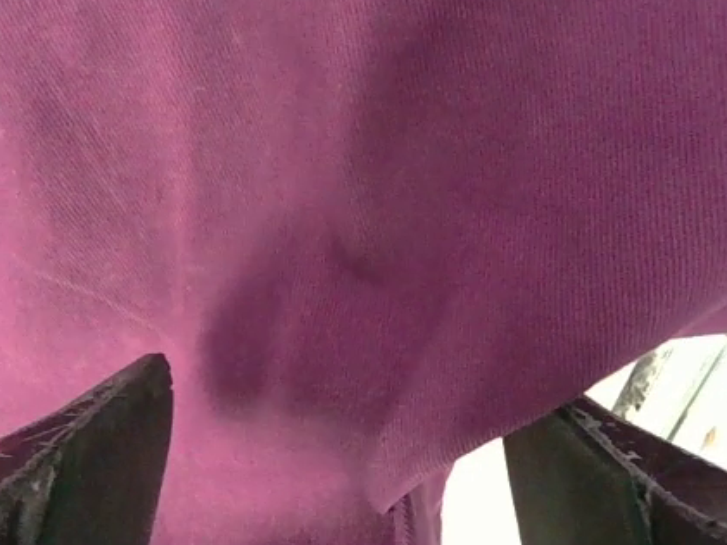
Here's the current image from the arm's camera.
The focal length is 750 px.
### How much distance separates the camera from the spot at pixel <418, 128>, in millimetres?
I'd estimate 126 millimetres.

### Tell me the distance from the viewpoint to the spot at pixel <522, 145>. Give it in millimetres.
122 millimetres, roughly.

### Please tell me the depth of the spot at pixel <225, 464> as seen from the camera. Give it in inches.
Close to 6.5 inches.

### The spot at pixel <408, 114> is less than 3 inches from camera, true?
No

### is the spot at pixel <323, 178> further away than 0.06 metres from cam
Yes

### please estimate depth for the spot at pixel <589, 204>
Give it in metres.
Close to 0.119 metres.

